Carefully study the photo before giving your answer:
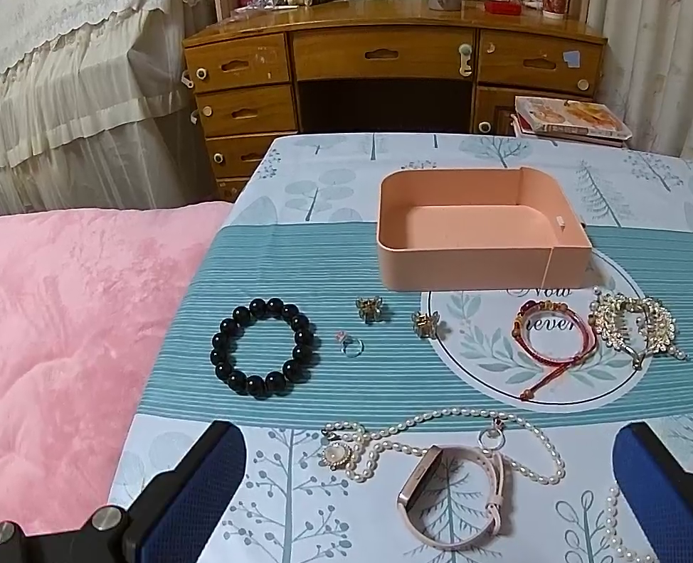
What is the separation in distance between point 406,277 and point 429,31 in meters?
0.909

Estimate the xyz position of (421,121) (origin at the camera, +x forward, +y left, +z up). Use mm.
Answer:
(1395, -238, 544)

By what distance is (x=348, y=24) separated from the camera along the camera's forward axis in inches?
39.89

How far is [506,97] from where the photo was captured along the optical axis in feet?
3.465

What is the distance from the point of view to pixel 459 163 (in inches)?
20.39

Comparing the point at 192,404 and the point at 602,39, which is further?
the point at 602,39

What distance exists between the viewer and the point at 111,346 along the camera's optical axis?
0.545m

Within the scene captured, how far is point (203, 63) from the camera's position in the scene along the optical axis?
3.738 ft

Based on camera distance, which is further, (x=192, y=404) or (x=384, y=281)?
(x=384, y=281)

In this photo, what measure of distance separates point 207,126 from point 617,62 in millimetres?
1214

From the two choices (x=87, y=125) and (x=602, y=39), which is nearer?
(x=602, y=39)

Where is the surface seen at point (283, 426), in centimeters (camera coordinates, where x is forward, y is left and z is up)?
(29.4, 4.7, -10.0)

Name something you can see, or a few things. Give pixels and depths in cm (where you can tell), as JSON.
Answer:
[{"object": "black bead bracelet", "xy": [262, 349]}, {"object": "pearl necklace", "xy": [449, 440]}, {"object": "pink tray", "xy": [484, 255], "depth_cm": 33.6}]

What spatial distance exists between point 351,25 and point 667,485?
1191 mm

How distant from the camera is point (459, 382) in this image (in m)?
0.301

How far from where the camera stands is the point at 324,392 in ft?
1.018

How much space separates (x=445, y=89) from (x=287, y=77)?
47.8cm

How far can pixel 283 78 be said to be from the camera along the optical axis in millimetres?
1148
